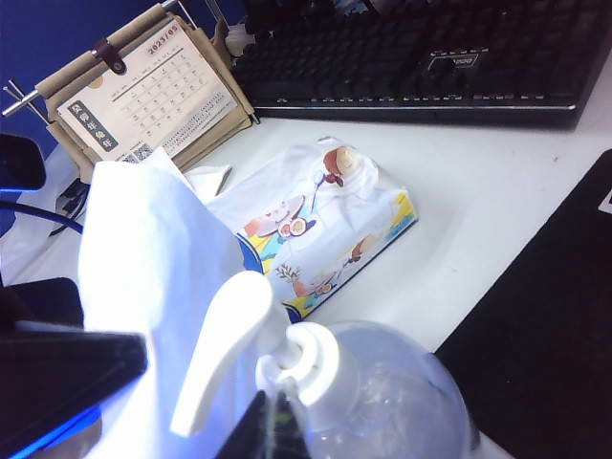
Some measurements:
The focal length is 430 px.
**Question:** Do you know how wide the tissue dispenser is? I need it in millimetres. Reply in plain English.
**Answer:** 104 millimeters wide.

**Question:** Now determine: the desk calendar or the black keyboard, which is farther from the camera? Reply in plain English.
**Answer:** The desk calendar, by depth.

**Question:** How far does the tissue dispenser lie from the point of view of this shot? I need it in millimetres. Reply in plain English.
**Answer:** 282 millimeters from the camera.

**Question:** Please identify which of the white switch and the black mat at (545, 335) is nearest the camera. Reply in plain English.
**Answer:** The white switch is nearer.

